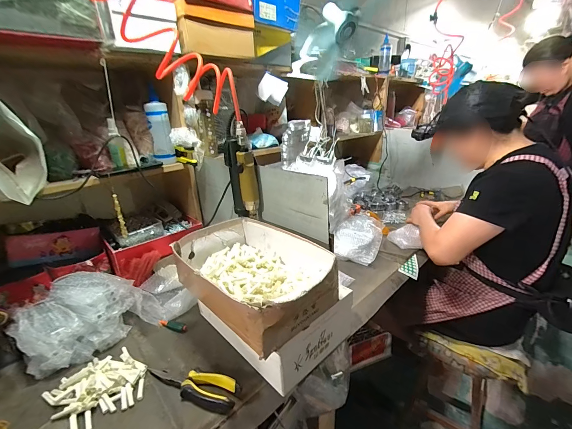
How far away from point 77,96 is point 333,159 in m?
0.763

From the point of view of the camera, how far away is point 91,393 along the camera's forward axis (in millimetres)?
445

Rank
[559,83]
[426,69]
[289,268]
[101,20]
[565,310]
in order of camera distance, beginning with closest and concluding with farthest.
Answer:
[289,268] < [101,20] < [565,310] < [559,83] < [426,69]

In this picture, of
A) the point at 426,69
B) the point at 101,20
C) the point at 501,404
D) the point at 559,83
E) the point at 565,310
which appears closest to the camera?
the point at 101,20

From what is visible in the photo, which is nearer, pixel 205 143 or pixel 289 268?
pixel 289 268

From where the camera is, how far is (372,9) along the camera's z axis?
1605 mm

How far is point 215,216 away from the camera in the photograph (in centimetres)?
74.9

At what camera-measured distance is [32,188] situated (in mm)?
510

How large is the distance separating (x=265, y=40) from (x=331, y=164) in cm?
48.6

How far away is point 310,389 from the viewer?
699mm

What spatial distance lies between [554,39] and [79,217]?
83.21 inches

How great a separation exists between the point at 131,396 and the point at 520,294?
0.923m

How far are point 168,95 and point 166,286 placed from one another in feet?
1.757

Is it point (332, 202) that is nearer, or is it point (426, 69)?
point (332, 202)

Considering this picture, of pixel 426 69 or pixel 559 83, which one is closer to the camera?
pixel 559 83

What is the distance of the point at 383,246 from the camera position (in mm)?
898

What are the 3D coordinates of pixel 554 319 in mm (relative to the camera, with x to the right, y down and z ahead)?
(678, 265, 700)

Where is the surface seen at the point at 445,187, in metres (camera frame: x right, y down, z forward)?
(0.842, -0.140, 1.459)

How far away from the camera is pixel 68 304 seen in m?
0.558

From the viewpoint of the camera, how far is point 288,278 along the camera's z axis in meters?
0.508

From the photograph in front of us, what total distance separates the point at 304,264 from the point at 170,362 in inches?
12.21

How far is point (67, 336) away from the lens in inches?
20.40

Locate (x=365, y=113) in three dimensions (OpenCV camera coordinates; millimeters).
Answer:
(441, -557, 1529)
